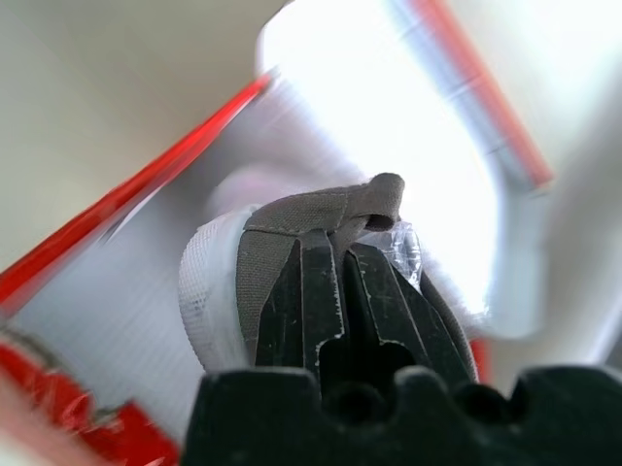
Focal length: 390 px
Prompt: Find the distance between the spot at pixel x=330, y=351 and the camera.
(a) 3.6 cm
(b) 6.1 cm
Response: (b)

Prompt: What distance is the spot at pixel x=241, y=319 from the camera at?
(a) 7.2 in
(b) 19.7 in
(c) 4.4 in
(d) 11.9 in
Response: (c)

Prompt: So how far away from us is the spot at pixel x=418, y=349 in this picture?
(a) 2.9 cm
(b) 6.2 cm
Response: (b)

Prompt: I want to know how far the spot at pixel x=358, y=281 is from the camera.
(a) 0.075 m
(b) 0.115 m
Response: (a)

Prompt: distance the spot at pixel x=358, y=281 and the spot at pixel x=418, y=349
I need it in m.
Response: 0.018 m

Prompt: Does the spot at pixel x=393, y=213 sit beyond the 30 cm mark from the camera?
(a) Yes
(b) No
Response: (b)

